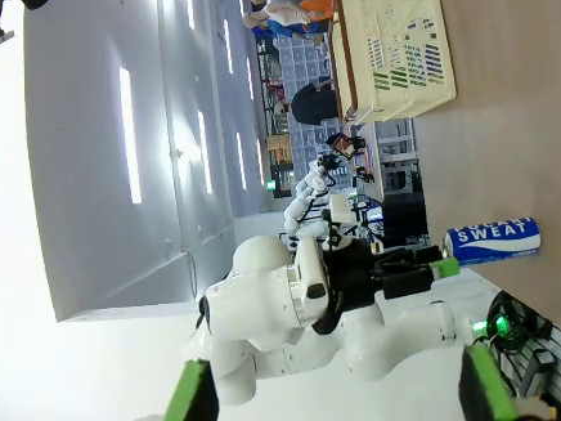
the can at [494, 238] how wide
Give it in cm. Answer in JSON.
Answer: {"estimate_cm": 5.0}
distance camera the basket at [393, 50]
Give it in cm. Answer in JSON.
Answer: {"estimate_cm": 80.8}
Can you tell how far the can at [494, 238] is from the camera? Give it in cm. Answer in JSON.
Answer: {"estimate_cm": 55.7}
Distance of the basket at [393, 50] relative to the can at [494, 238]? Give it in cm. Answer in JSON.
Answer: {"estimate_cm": 42.2}
